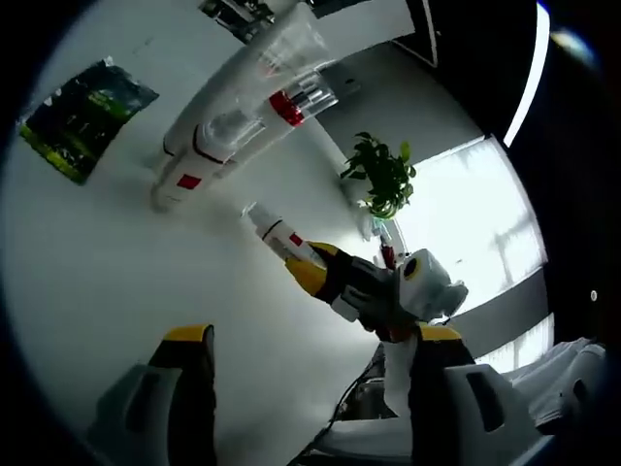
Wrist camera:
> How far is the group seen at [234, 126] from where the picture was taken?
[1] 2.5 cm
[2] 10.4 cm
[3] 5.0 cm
[2]
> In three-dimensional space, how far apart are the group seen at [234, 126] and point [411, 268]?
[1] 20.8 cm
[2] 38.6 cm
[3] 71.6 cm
[1]
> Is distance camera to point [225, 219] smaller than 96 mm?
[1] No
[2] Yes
[1]
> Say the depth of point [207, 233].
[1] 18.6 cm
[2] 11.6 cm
[1]
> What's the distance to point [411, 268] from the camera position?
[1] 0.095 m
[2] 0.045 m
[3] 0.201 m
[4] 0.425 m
[3]
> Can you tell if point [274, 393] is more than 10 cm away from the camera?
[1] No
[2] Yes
[2]
